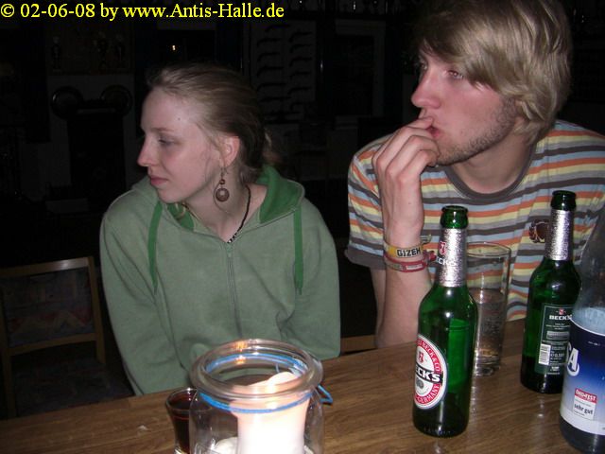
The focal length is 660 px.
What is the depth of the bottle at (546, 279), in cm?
79.3
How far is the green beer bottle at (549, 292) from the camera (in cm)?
79.3
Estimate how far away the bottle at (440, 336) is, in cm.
69.2
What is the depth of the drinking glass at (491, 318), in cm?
84.7
